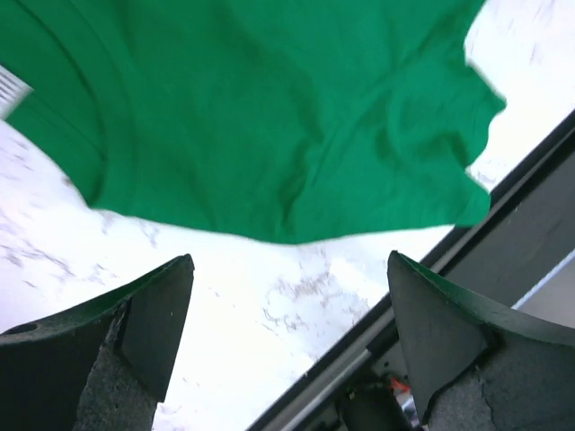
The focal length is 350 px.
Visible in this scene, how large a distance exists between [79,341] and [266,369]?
31.0cm

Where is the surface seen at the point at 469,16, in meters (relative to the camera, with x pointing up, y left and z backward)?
(0.148, -0.130, -0.256)

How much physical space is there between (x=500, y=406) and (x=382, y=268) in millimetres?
274

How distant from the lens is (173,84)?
8.64 inches

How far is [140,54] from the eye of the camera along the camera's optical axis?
0.208m

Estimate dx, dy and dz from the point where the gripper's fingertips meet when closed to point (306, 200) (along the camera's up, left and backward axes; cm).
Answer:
(3.2, -1.3, -13.2)

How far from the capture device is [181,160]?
24.0 centimetres

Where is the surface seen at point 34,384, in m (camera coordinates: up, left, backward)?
(-0.028, 0.043, -0.058)

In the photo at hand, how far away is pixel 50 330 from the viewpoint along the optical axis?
0.070 meters

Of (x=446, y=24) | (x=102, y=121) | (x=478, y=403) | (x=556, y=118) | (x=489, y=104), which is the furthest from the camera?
(x=556, y=118)

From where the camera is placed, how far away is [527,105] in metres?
0.308

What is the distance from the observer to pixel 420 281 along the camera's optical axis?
4.32 inches

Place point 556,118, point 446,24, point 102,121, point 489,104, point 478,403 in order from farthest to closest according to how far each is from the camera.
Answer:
point 556,118 → point 489,104 → point 446,24 → point 102,121 → point 478,403

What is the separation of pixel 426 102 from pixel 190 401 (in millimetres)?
345

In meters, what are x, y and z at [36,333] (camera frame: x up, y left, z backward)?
(-0.023, 0.050, -0.067)

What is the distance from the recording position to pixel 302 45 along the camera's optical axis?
234mm

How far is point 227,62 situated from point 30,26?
108 mm

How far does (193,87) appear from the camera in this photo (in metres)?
0.224

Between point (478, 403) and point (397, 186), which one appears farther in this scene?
point (397, 186)

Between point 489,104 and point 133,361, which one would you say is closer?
point 133,361

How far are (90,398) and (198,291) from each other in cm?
22.5

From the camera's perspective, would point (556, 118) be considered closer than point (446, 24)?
No

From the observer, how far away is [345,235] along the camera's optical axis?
1.010 ft

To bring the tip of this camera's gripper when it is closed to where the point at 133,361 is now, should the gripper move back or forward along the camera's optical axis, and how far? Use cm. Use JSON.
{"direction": "back", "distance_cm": 5.6}

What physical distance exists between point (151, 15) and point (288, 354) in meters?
0.305

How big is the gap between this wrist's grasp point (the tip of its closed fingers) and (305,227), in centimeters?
14.3

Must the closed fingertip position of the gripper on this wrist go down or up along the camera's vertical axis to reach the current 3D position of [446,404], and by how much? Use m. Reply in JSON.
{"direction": "down", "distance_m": 0.031}
